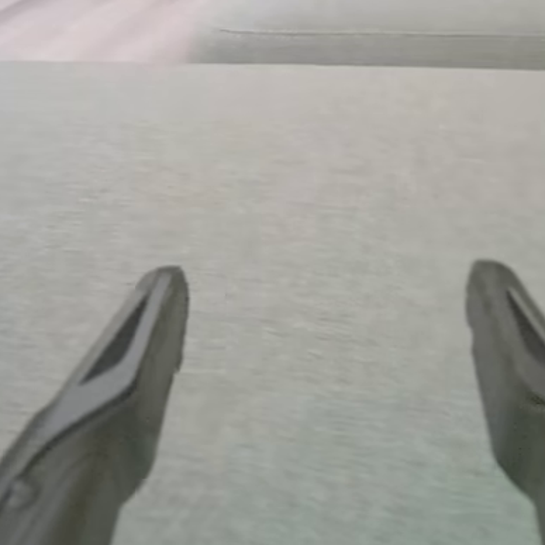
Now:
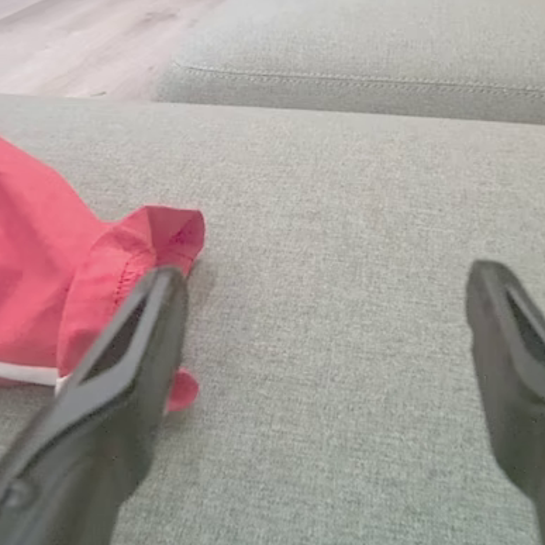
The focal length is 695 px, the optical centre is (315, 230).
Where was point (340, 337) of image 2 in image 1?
[391, 293]
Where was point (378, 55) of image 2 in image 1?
[415, 8]
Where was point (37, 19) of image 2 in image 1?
out of view
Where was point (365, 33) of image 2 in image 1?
out of view
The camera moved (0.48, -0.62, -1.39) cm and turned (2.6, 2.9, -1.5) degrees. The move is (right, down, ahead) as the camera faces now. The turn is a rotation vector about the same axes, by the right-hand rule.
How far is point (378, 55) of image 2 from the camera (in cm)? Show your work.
Match in image 1: (415, 8)
Lens distortion: small
With the camera's turn undone = (415, 8) rotated by (-2.6, -2.9, 1.5) degrees = (383, 46)
Disparity in y = 46 − 55 = -9 px, too small to triangulate
Depth by eye ≈ 68.1 cm
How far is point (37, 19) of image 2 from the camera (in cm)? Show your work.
Match in image 1: out of view, so can't triangulate
Depth by eye ≈ 213.2 cm
